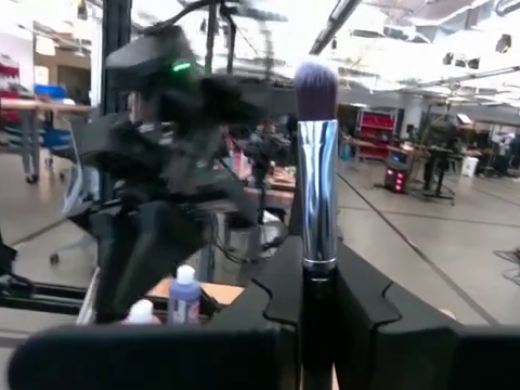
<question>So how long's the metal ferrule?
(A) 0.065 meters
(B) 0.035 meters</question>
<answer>B</answer>
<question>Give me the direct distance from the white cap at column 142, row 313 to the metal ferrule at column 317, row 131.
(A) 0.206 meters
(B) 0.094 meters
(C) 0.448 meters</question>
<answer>C</answer>
